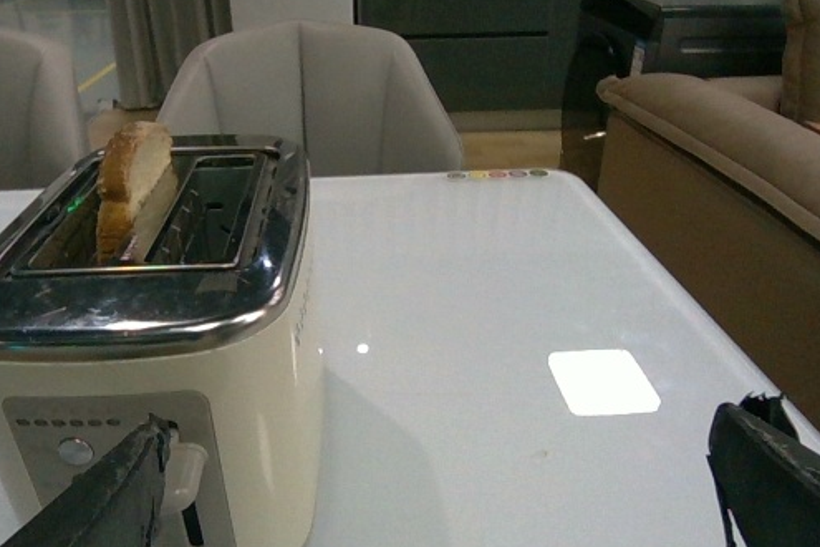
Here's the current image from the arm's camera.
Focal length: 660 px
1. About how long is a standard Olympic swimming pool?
An Olympic swimming pool is 50 metres long.
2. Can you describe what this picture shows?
A cream toaster with a shiny metal top and a slice of bread in it stands on a glossy white table, with grey chairs and a brown sofa around it and dark gripper fingers at the lower edges.
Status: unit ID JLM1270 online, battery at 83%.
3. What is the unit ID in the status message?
The unit ID is JLM1270.
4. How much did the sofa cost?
I can't tell from the photo.
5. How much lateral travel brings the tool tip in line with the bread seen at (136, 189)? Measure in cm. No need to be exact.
left 12
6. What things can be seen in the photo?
A toaster, a slice of bread, a white table, grey chairs, a brown sofa, a curtain, dark cabinets and two dark gripper fingers.
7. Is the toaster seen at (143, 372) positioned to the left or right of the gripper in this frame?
left
